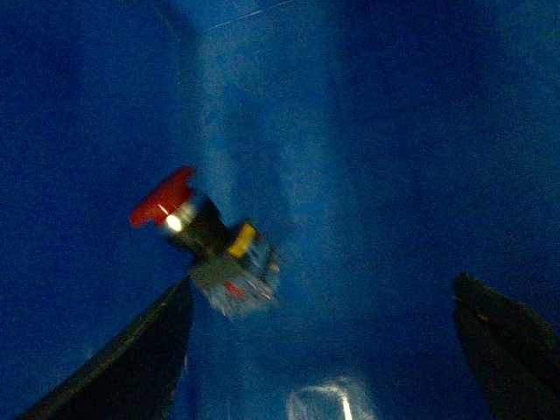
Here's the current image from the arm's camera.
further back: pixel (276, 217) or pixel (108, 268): Pixel (276, 217)
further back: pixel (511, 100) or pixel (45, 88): Pixel (511, 100)
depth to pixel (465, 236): 0.201 m
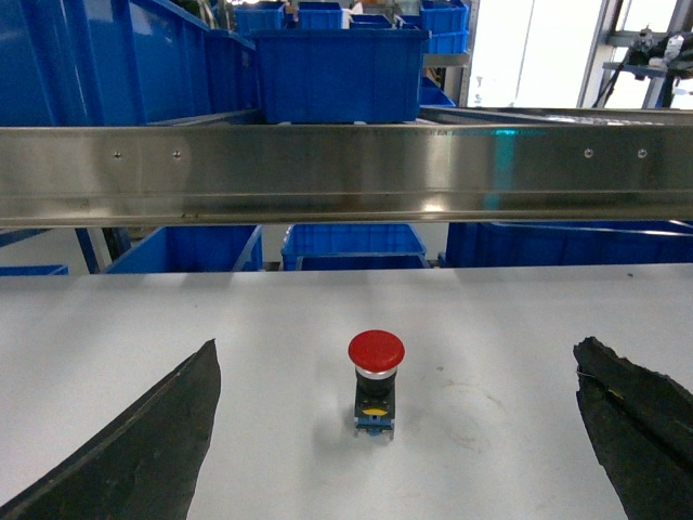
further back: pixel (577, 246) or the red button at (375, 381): Pixel (577, 246)
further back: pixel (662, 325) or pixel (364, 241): Pixel (364, 241)
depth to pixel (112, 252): 1.200 m
